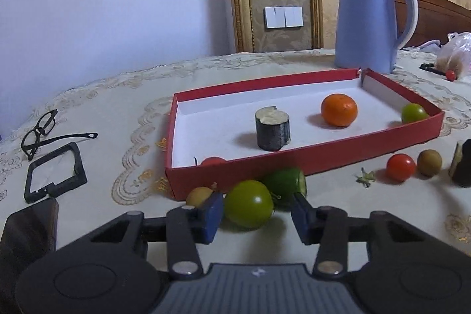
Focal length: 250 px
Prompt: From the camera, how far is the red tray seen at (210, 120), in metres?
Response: 0.323

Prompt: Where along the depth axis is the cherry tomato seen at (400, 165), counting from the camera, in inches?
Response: 7.5

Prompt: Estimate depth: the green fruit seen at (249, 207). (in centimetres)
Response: 15.9

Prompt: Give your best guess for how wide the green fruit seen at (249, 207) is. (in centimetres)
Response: 3.3

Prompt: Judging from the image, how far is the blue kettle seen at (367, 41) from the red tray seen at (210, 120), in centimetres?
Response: 38.0

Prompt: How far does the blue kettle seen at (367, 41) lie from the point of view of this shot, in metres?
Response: 0.469

